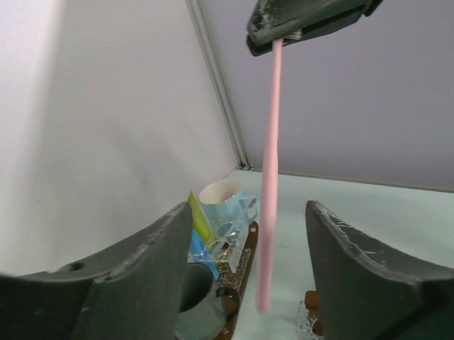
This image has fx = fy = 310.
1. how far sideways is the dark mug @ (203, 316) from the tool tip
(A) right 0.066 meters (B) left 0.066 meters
B
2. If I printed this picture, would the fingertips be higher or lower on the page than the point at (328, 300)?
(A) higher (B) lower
A
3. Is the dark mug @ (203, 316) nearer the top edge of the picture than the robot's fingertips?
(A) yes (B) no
B
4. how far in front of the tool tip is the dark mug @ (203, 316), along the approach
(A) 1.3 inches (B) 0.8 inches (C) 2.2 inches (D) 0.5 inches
A
